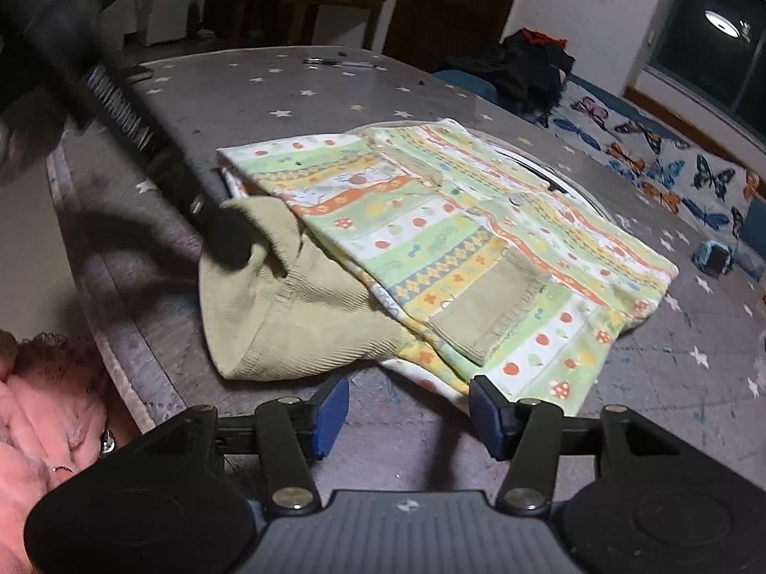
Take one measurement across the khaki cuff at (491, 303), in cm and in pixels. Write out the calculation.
Real size ≈ 3.7 cm
Opposite edges: (469, 286), (518, 324)
Size in pixels = √((518 − 469)² + (324 − 286)²) = 62 px
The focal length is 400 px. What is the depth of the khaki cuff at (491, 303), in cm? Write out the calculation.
Distance = focal length × real size ÷ size in pixels = 400 × 3.7 ÷ 62 = 23.9 cm
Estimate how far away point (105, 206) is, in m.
0.220
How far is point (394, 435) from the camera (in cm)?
16.7
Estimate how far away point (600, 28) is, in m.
1.635
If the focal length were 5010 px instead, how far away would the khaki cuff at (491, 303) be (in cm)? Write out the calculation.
Distance = focal length × real size ÷ size in pixels = 5010 × 3.7 ÷ 62 = 299.0 cm
